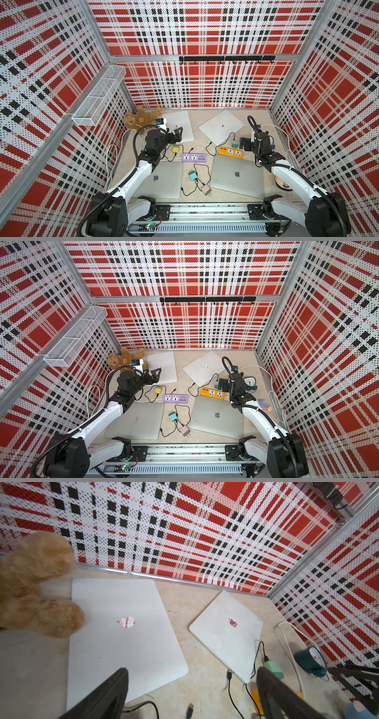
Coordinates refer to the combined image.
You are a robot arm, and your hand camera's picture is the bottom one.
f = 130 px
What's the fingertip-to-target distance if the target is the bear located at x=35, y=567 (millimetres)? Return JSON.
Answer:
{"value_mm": 283}
